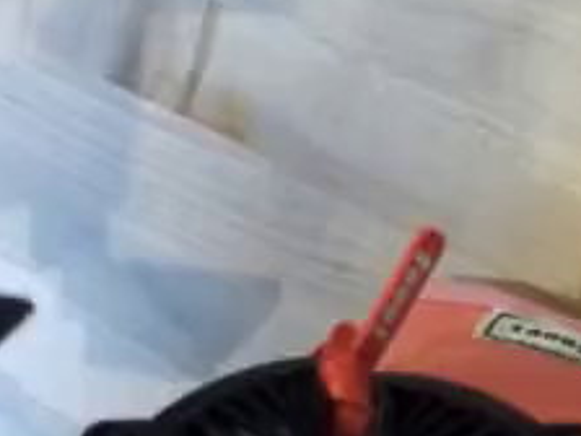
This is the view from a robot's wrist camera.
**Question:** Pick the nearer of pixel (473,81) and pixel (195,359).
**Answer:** Pixel (473,81)

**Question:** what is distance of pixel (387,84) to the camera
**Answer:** 34 cm

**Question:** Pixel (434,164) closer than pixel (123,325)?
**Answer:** Yes

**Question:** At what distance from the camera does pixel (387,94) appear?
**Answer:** 34 cm

